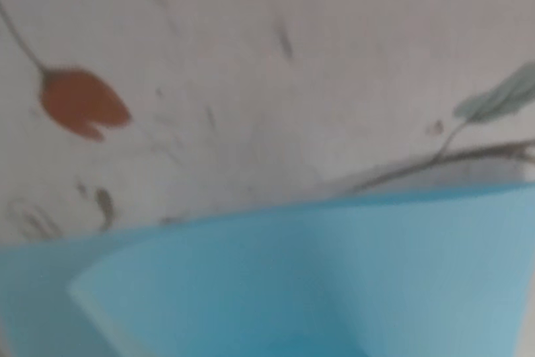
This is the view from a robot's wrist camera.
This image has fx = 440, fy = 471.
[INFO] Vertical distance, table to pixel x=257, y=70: 0.0 cm
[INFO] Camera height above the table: 6.9 cm
